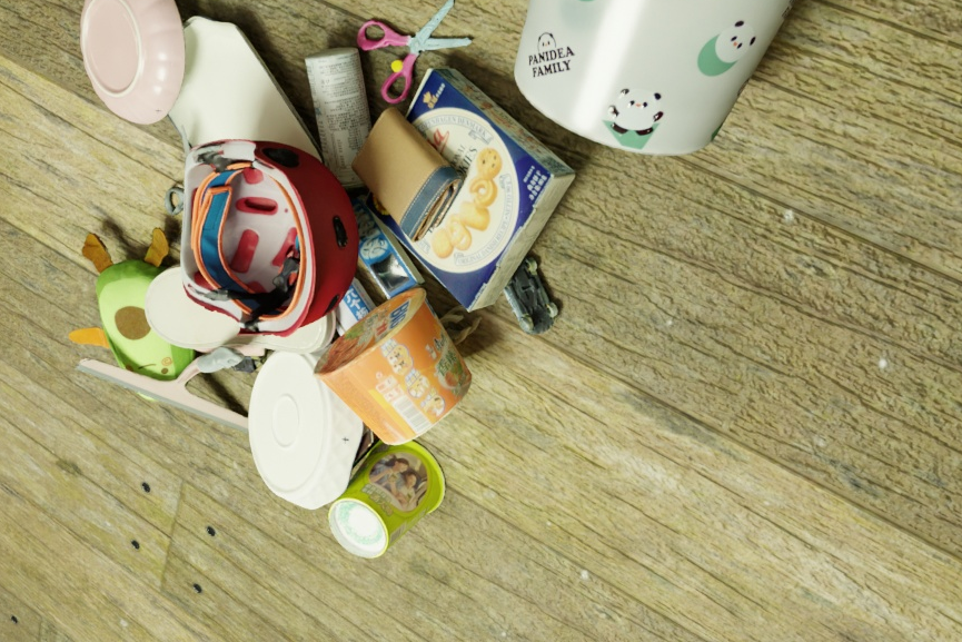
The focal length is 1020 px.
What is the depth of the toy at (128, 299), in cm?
134.2
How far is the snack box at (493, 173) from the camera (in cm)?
104.4
